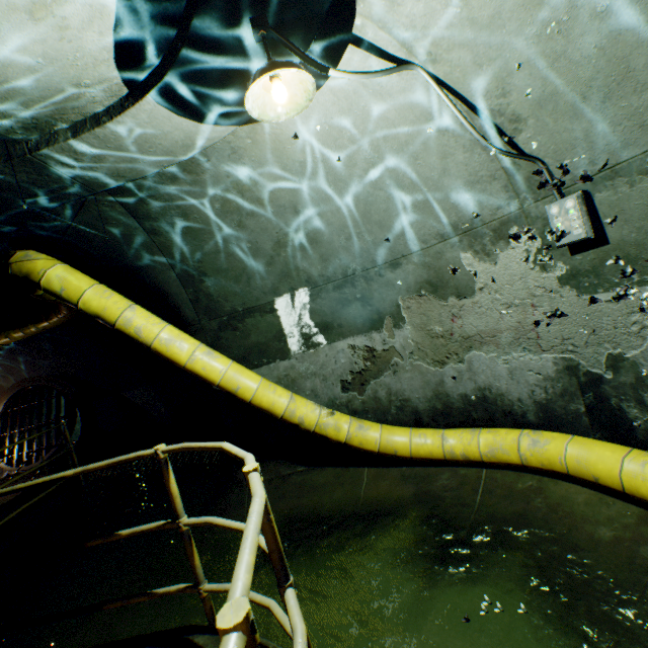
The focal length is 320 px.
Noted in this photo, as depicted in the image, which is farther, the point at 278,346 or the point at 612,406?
the point at 278,346

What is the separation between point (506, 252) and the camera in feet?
11.4

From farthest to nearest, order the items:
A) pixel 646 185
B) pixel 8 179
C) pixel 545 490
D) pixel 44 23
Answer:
pixel 545 490
pixel 8 179
pixel 646 185
pixel 44 23

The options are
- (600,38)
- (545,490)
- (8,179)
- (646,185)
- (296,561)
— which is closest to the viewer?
(600,38)

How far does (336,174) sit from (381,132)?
73cm

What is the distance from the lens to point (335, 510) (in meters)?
4.42

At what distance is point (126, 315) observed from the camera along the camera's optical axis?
13.3ft

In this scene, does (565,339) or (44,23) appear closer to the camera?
(44,23)

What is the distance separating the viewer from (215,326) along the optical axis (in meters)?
5.31

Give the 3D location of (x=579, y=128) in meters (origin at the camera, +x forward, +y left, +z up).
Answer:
(2.49, -1.97, 1.51)

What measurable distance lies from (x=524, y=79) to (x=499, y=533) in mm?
4070

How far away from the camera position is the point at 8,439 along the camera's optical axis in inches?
387

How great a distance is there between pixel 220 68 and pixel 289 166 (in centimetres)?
146

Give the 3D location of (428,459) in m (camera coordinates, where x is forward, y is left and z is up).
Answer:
(4.33, -1.40, -1.81)

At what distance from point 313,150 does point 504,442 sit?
397 centimetres

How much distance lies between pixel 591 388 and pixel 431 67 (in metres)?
3.30

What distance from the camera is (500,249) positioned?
11.6ft

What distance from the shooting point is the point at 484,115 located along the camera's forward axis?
9.35ft

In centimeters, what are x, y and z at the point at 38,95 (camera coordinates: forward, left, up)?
(217, 191, 153)

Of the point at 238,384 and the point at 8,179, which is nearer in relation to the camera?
the point at 8,179

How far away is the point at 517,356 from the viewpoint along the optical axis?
374 centimetres

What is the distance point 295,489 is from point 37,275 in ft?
14.7

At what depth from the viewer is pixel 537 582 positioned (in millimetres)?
2699
